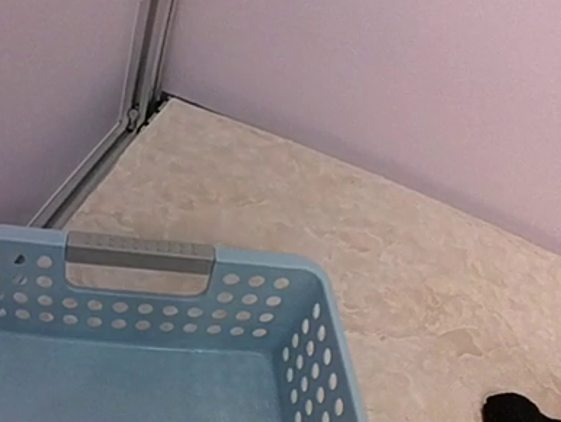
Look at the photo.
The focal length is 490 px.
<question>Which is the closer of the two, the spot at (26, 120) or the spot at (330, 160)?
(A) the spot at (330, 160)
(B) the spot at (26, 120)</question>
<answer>(B)</answer>
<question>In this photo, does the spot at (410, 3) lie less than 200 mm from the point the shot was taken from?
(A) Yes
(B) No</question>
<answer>(B)</answer>
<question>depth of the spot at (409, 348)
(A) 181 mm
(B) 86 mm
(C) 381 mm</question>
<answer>(C)</answer>
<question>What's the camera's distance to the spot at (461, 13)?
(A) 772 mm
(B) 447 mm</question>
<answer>(B)</answer>
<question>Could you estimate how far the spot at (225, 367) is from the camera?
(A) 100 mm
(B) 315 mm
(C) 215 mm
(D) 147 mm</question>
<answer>(B)</answer>
